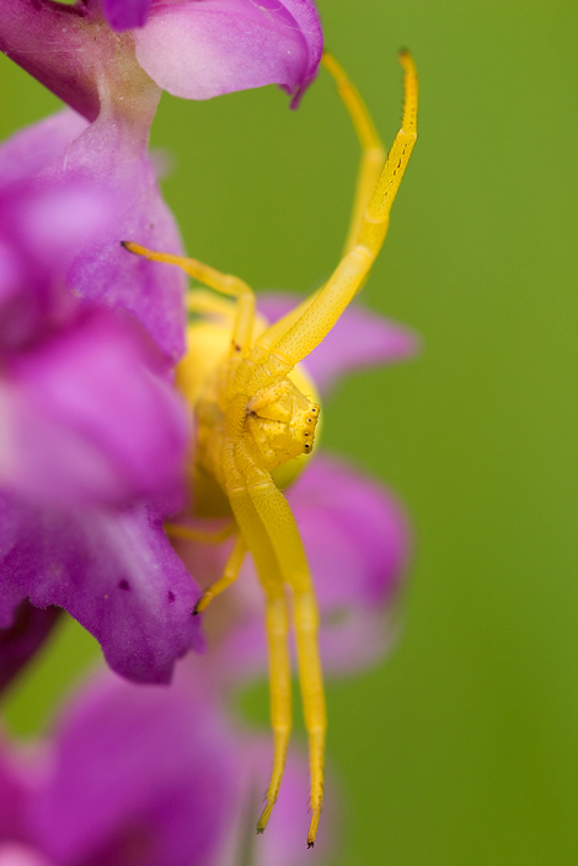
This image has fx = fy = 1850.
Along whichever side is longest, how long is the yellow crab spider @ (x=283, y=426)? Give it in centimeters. 2.3 cm
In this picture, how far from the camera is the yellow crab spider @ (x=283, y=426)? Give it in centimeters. 5.4 cm
